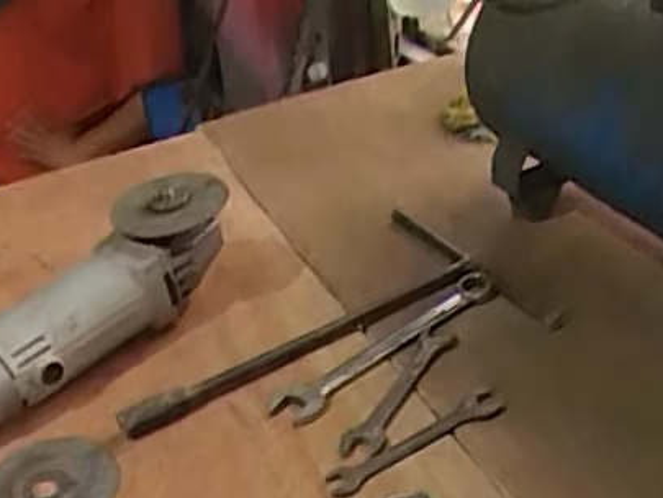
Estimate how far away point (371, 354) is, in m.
0.65
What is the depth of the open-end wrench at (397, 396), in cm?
61.1
